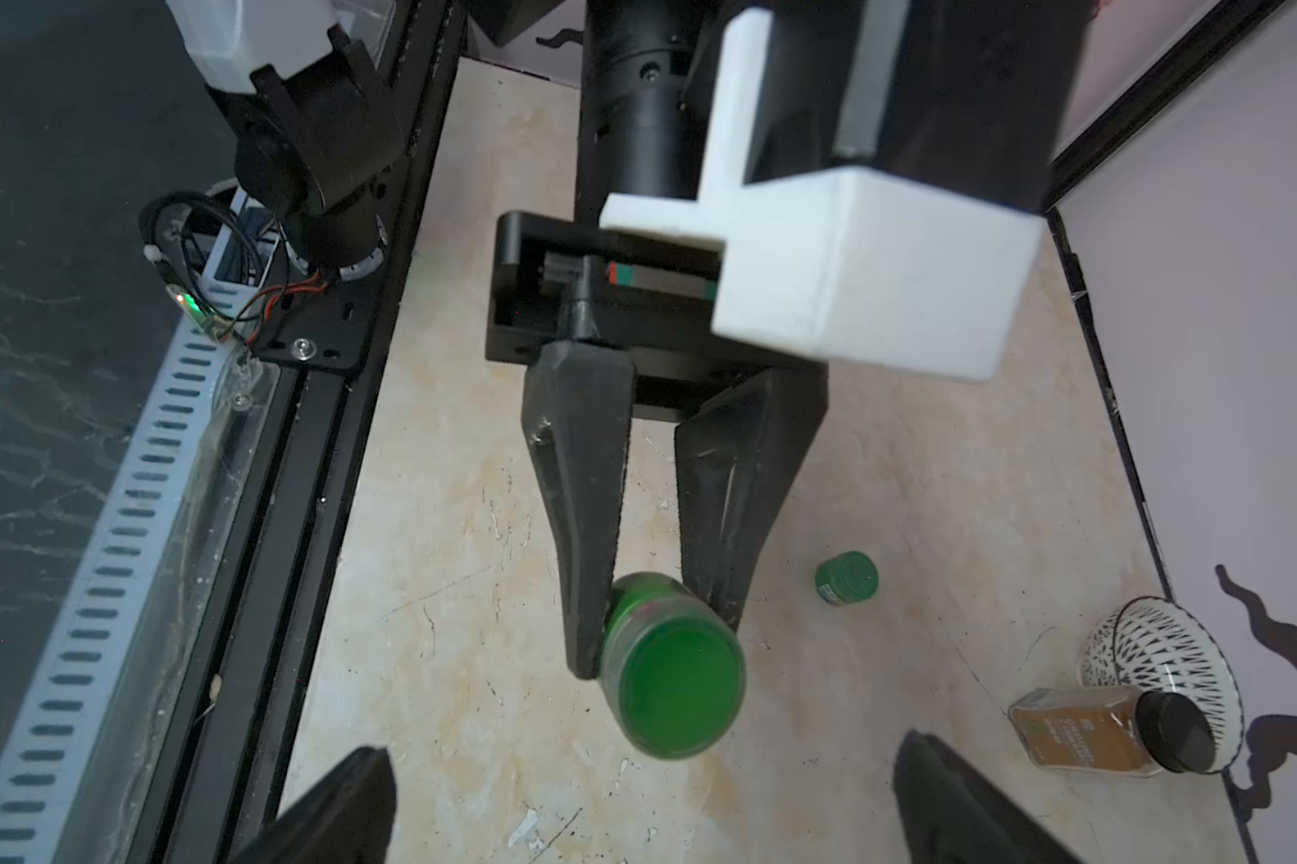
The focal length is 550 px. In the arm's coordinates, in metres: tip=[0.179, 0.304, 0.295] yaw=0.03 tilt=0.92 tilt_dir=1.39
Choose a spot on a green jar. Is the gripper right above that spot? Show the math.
Green jar: at (675, 675)
Where the gripper would land: (519, 740)
Error right in the image ~ 0.014 m
Error up in the image ~ 0.018 m
Image right, in the arm's axes = (cos(yaw), sin(yaw)) = (cos(0.03), sin(0.03)) = (1.000, 0.030)
Image up, in the arm's axes = (-sin(yaw), cos(yaw)) = (-0.030, 1.000)
Move = error right * image right + error up * image up = 0.014 * (1.000, 0.030) + 0.018 * (-0.030, 1.000) = (0.013, 0.018) m
New position = tip + move = (0.179, 0.304) + (0.013, 0.018) = (0.192, 0.322) m
Length of the move = sqrt(0.013**2 + 0.018**2) = 0.022 m
Lined up (within 0.02 m)? 0.022 >= 0.02, so no
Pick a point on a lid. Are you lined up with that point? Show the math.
Lid: at (1172, 724)
Where the gripper would land: (519, 740)
Error right in the image ~ 0.387 m
Error up in the image ~ 0.013 m
Image right, in the arm's axes = (cos(yaw), sin(yaw)) = (cos(0.03), sin(0.03)) = (1.000, 0.030)
Image up, in the arm's axes = (-sin(yaw), cos(yaw)) = (-0.030, 1.000)
Move = error right * image right + error up * image up = 0.387 * (1.000, 0.030) + 0.013 * (-0.030, 1.000) = (0.387, 0.025) m
New position = tip + move = (0.179, 0.304) + (0.387, 0.025) = (0.566, 0.329) m
Length of the move = sqrt(0.387**2 + 0.025**2) = 0.388 m
Lined up (within 0.02 m)? 0.388 >= 0.02, so no
